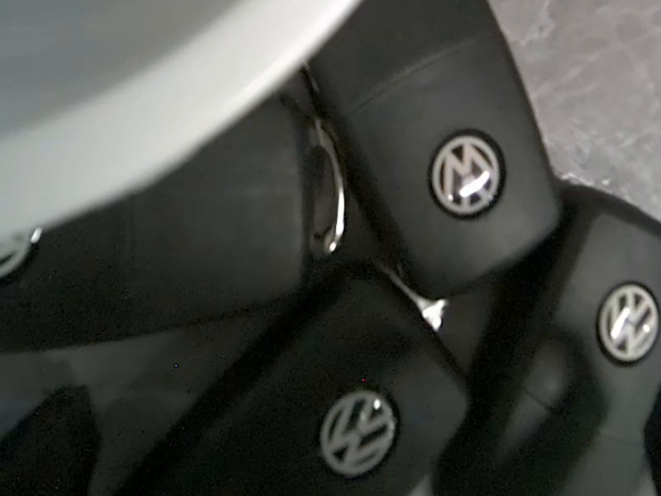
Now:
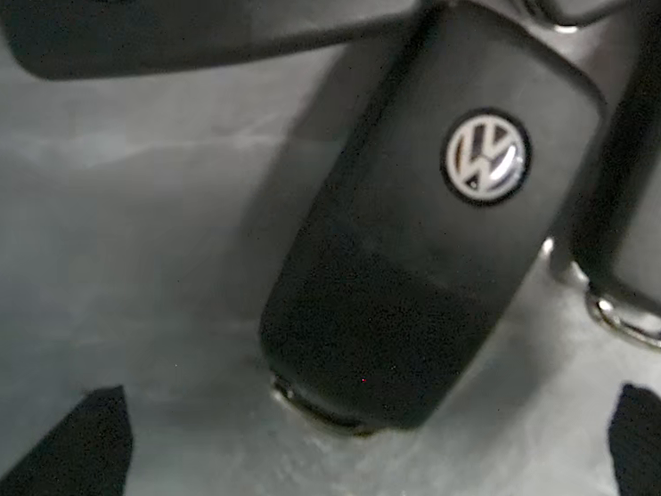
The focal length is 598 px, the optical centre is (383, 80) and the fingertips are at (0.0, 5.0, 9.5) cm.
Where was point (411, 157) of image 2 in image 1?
[285, 435]
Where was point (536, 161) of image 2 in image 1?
[404, 435]
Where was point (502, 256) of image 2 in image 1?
out of view
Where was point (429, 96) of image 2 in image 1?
[307, 375]
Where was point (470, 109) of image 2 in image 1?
[346, 388]
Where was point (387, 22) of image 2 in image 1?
[266, 301]
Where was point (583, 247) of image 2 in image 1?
out of view
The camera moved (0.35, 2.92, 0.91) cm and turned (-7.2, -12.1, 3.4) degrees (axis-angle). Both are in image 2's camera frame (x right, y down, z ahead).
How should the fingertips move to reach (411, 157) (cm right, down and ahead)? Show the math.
In image 1: (285, 435)
Lens distortion: small, but non-square pixels can throw off triangulation
Depth ~ 8.9 cm
Right of the camera = (x - centre x) * depth / focal length = (411 - 383) * 8.9 / 598 = 0.4 cm
Down from the camera = (y - centre y) * depth / focal length = (157 - 80) * 8.9 / 598 = 1.1 cm
Offset = (right, down, depth) - fingertips = (0.4, 1.1, 8.9) - (0.0, 5.0, 9.5) = (0.4, -3.9, -0.6) cm
Between the fingers? no
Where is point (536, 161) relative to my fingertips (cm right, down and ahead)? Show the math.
In image 1: (404, 435)
Lens distortion: small, but non-square pixels can throw off triangulation
Depth ~ 8.9 cm
Right of the camera = (x - centre x) * depth / focal length = (536 - 383) * 8.9 / 598 = 2.3 cm
Down from the camera = (y - centre y) * depth / focal length = (161 - 80) * 8.9 / 598 = 1.2 cm
Offset = (right, down, depth) - fingertips = (2.3, 1.2, 8.9) - (0.0, 5.0, 9.5) = (2.3, -3.8, -0.6) cm
Between the fingers? no
